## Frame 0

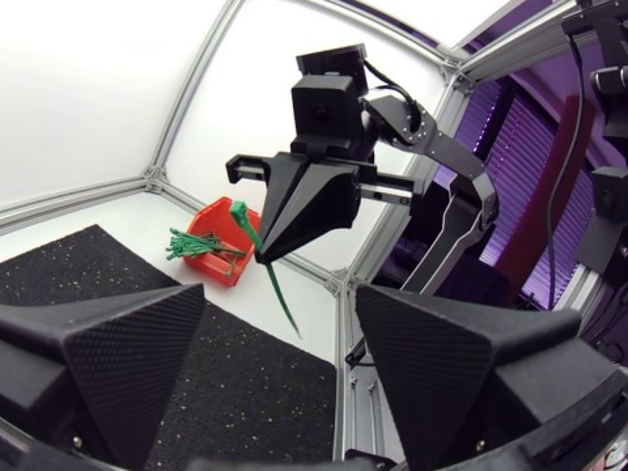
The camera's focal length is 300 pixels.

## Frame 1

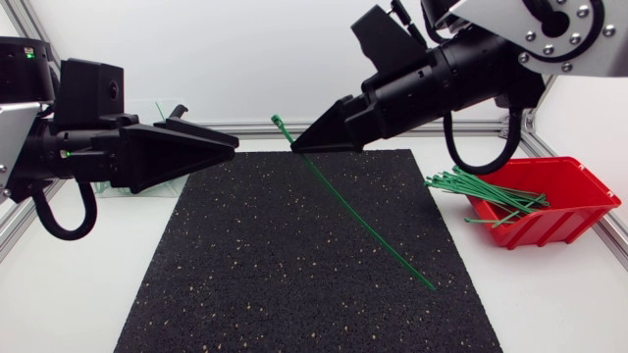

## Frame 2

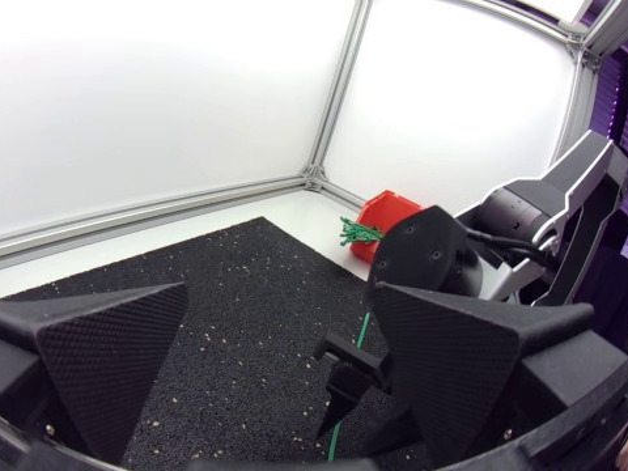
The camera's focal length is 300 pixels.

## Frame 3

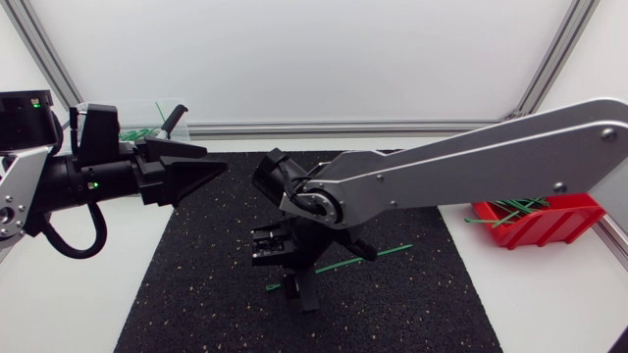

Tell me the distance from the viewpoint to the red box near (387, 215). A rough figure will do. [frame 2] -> about 0.79 m
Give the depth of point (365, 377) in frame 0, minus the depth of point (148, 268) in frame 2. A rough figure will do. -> 0.12 m
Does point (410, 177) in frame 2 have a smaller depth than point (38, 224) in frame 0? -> nope
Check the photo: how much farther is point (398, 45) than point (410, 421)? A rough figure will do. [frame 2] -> about 0.59 m
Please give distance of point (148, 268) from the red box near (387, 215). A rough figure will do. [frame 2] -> about 0.61 m
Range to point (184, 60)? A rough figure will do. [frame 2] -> about 0.43 m
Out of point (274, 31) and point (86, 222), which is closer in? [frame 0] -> point (86, 222)
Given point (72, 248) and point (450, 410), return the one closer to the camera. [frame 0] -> point (450, 410)
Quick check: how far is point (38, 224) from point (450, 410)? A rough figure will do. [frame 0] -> about 0.68 m
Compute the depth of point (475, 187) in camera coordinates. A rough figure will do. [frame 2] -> about 0.76 m
